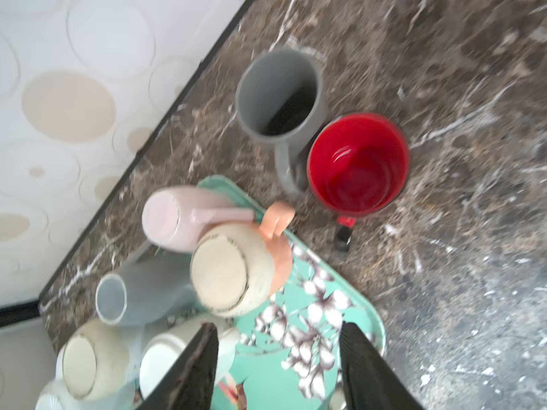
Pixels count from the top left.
If a cursor that belongs on the grey mug at [294, 94] sat on the pink mug at [183, 209] instead, which way would it be off, right or left? left
Would a block dropped immediately to the image-right of the red mug at [358, 161] crowd the space between the red mug at [358, 161] and the pink mug at [183, 209]? no
